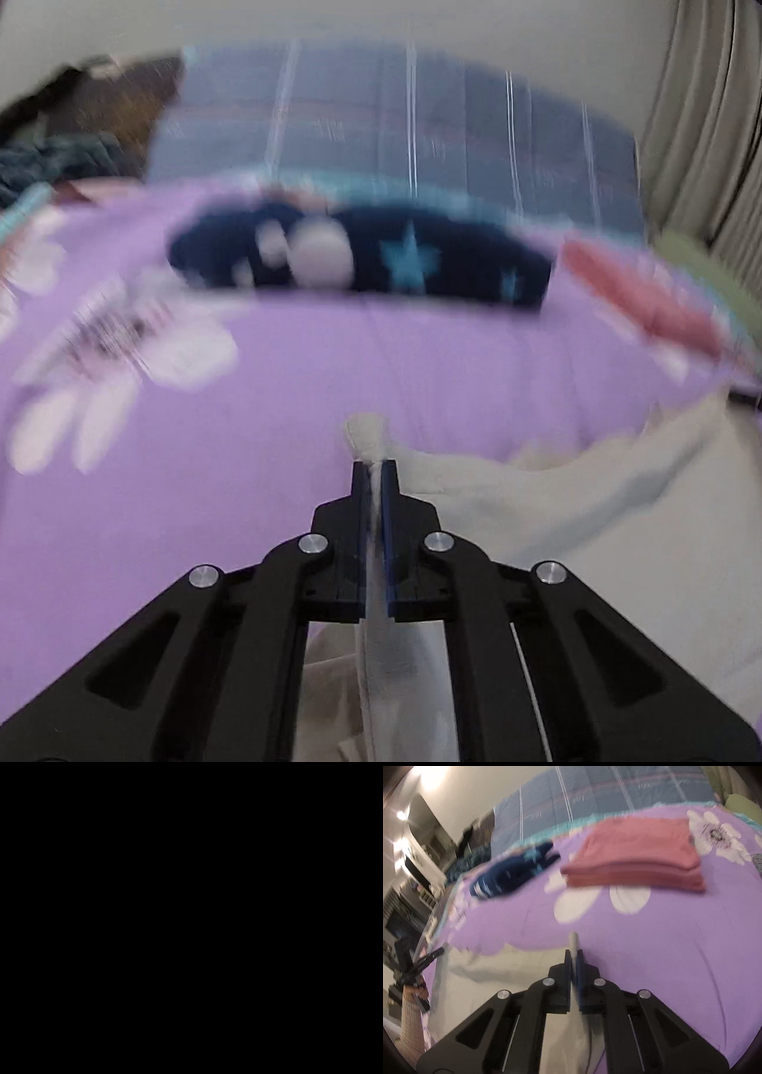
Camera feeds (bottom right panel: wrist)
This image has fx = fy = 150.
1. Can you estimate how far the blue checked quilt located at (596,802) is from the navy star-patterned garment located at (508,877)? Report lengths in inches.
about 24 inches
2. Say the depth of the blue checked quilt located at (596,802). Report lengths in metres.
about 0.55 metres
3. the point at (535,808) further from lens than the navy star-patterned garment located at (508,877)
yes
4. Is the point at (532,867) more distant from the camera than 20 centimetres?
yes
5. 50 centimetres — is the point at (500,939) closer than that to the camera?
yes
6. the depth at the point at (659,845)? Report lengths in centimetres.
about 15 centimetres
